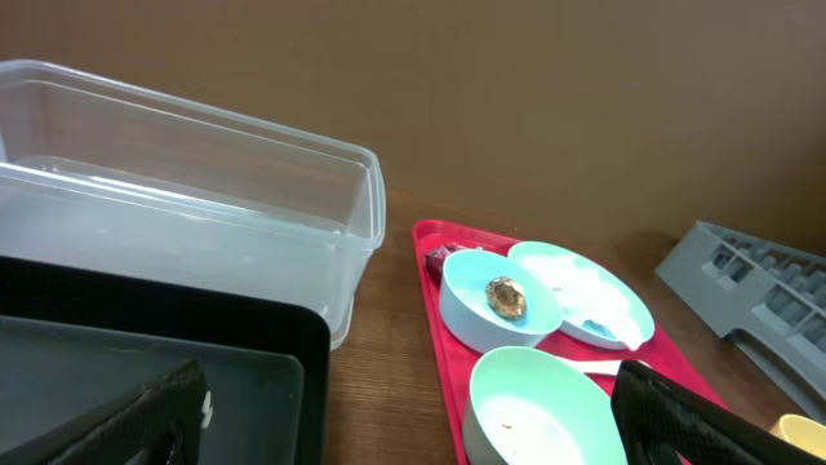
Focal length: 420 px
**Question:** Is 3 inches of forward travel enough to carry the fingertips beyond the point where they line up with the yellow cup at (798, 430)? Reply YES or NO.
**Answer:** NO

**Question:** If the camera-carrying gripper advances 30 inches, do the fingertips stop short of the point even with the pale blue bowl at (474, 266)? Reply YES or NO.
**Answer:** NO

**Question:** If only the yellow cup at (798, 430) can move, must it move right to line up with the gripper? Reply YES or NO.
**Answer:** NO

**Question:** Using the yellow cup at (798, 430) as the anchor, which vertical direction in the image is the pale blue bowl at (474, 266)? Answer up or down.
**Answer:** up

**Question:** I need the yellow cup at (798, 430) at the pale blue bowl at (474, 266). Do I move it left or right in the picture?
**Answer:** left

